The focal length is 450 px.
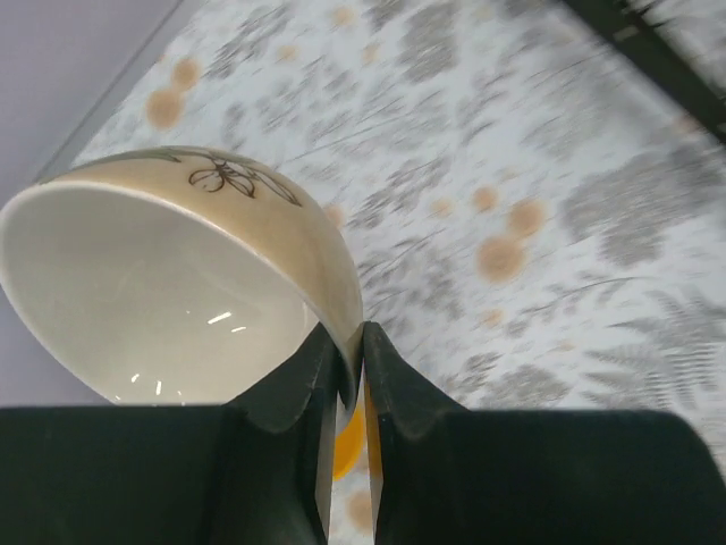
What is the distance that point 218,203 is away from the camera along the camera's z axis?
0.342 ft

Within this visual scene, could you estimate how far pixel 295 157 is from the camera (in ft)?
1.369

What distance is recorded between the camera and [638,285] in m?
0.372

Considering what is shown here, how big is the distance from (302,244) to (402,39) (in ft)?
1.120

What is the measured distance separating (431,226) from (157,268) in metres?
0.282

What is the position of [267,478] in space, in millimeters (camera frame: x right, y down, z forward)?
(-10, 23, 51)

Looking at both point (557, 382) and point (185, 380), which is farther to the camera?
point (557, 382)

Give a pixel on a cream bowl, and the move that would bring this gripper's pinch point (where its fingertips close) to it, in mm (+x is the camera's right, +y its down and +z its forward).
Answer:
[171, 288], offset (-66, -13, 15)

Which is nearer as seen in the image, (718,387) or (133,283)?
(133,283)

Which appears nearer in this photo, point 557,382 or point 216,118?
point 557,382

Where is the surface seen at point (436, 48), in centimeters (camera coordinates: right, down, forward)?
(7.1, -19.7, 38.2)

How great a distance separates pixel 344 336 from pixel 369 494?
1.242ft

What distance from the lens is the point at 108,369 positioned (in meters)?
0.154

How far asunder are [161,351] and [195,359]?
0.013 m

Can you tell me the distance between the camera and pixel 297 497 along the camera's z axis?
60 mm

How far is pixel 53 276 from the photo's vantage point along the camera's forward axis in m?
0.132

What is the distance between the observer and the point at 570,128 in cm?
36.9

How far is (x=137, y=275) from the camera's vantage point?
15.6 centimetres
